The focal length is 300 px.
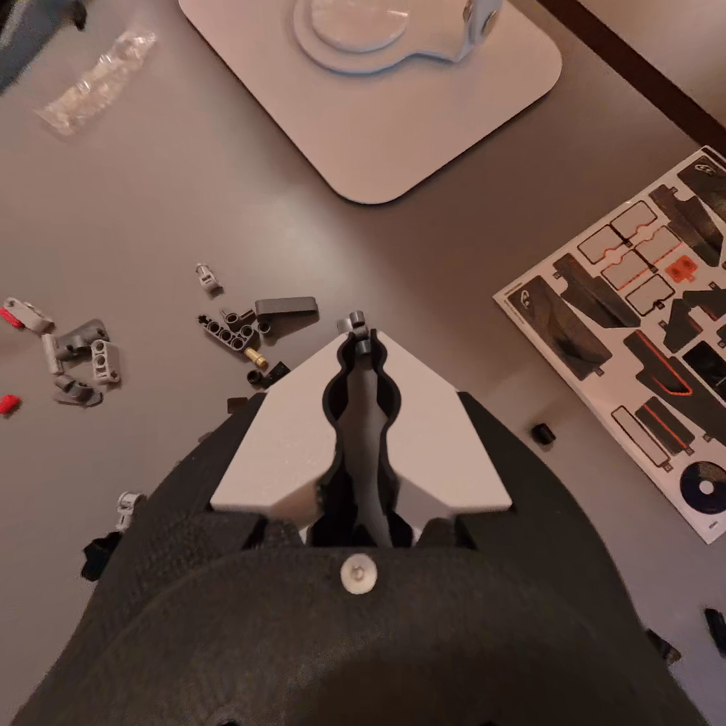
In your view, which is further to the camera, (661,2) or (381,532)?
(661,2)

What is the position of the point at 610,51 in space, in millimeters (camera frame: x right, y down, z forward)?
(156, -196, 192)

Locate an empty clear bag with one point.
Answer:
[94,82]

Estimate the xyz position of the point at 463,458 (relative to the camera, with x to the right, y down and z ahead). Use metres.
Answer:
(0.024, 0.023, 0.074)

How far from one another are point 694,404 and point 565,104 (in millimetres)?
187

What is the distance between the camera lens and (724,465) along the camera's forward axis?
145 mm

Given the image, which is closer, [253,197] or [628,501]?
[628,501]

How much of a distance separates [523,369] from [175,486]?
0.157 meters

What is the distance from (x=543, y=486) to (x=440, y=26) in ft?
0.885

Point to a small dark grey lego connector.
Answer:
[355,326]

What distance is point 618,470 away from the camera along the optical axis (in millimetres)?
148

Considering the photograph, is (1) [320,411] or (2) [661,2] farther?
(2) [661,2]

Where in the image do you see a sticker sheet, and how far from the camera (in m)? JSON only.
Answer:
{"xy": [628, 334], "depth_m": 0.160}

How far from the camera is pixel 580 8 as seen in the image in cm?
19.9

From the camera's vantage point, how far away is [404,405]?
0.296ft

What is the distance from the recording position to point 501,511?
0.063 metres

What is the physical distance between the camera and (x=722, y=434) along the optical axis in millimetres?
148

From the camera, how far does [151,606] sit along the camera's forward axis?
46 millimetres

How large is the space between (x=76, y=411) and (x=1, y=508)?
0.057 meters

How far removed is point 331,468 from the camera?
0.071 meters
